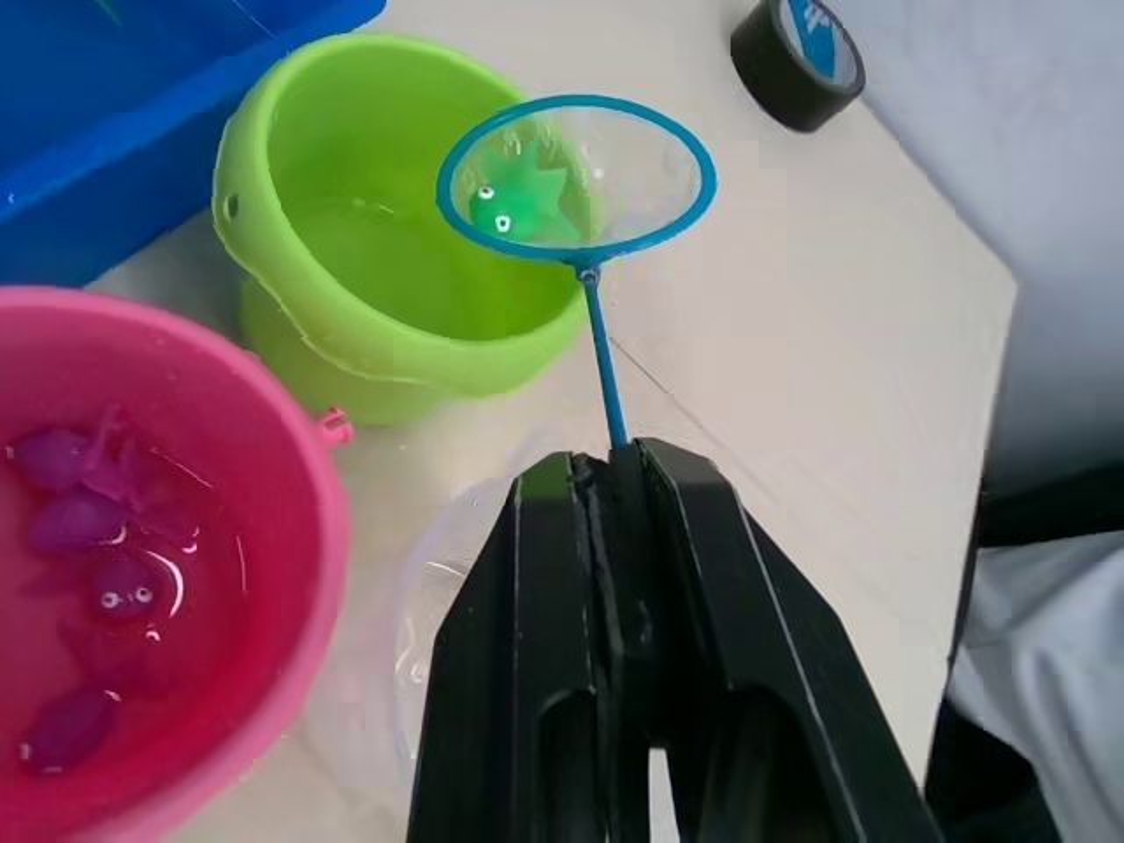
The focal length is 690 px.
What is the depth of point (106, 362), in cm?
16.0
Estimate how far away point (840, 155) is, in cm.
51.1
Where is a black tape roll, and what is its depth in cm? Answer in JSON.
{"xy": [796, 60], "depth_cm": 45.4}
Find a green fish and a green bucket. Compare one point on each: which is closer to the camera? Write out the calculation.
Green fish: at (513, 199), depth: about 19.4 cm
Green bucket: at (378, 229), depth: about 26.3 cm
Depths: 19.4 < 26.3
Closer: green fish
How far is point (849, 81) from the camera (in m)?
0.50
